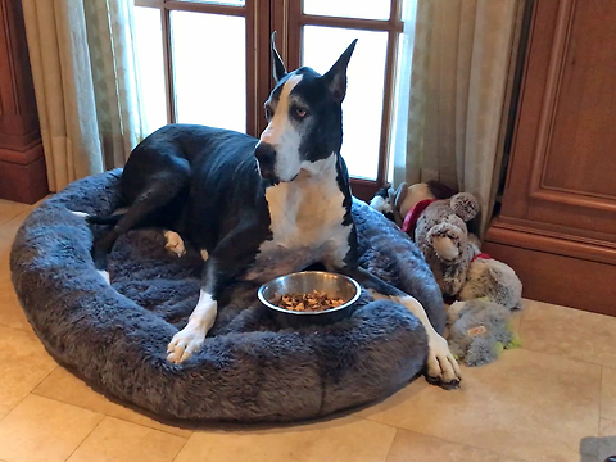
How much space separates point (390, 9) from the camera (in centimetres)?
254

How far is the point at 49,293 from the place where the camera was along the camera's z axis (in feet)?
6.72

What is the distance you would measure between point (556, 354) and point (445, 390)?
0.39m

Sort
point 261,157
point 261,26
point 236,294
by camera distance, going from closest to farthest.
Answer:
1. point 261,157
2. point 236,294
3. point 261,26

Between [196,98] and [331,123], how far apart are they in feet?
3.98

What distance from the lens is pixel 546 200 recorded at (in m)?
2.31

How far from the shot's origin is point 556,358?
215 centimetres

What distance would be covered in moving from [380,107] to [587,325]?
1035 mm

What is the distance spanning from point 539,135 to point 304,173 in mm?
739

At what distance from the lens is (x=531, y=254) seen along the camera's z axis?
2.39m

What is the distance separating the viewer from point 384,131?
8.90ft

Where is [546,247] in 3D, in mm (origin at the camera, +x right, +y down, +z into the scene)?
(733, 49, 2351)

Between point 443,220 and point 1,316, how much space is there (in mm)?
1387

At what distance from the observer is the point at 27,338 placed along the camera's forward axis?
2.14 m

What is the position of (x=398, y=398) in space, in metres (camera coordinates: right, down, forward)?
(0.23, 0.43, 1.96)

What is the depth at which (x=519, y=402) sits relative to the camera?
1967mm

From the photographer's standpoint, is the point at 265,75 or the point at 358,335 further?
the point at 265,75

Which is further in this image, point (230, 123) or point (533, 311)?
point (230, 123)

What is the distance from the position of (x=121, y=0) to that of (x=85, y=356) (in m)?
1.40

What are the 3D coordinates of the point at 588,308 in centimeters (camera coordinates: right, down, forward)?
(87, 24, 239)

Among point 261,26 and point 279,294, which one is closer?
point 279,294

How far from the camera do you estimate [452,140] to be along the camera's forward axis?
251 cm

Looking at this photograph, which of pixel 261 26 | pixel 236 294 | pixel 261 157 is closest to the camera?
pixel 261 157
